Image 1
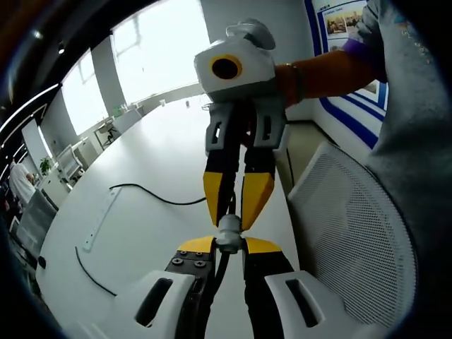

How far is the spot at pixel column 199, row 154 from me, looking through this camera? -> 558 mm
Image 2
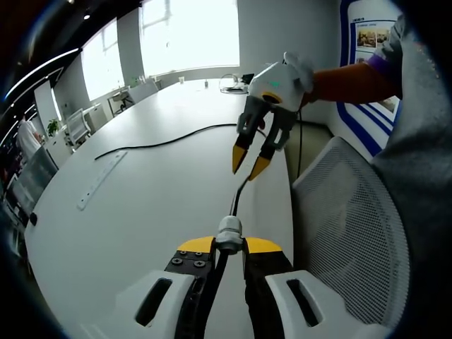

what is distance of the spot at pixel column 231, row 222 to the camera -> 119 mm
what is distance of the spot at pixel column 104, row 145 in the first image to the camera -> 2436 mm
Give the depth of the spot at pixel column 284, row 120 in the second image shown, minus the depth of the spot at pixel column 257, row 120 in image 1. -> 77 mm
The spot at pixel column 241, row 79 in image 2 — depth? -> 1490 mm
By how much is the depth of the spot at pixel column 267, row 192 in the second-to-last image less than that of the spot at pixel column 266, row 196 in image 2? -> 208 mm
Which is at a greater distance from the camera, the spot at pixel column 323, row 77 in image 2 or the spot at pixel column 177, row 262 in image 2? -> The spot at pixel column 323, row 77 in image 2
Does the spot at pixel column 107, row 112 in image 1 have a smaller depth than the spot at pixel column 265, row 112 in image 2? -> Nope
